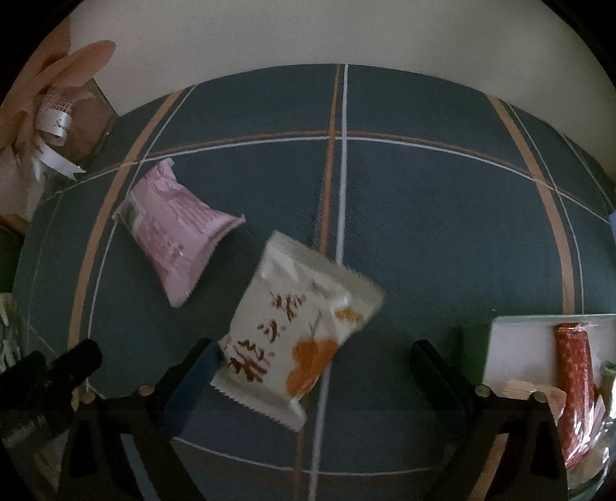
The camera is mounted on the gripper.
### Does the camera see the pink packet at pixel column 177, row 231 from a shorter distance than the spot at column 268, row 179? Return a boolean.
true

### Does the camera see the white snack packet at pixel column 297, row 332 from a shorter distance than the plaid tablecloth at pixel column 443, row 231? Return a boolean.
true

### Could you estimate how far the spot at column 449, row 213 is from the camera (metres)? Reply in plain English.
The spot at column 449, row 213 appears at a camera distance of 0.132 metres.

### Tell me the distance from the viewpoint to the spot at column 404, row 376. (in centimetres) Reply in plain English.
The range from the camera to the spot at column 404, row 376 is 10.8 centimetres.

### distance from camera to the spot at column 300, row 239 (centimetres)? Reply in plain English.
In this image, the depth of the spot at column 300, row 239 is roughly 13.5 centimetres.

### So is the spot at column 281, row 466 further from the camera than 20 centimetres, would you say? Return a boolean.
false

